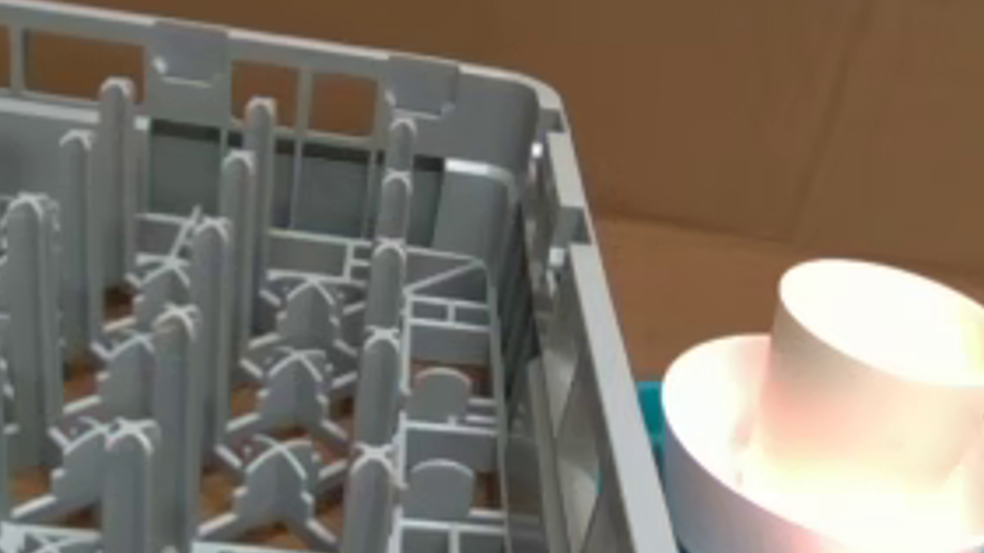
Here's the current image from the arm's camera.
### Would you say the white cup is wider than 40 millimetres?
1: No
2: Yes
2

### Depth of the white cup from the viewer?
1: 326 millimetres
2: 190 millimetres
1

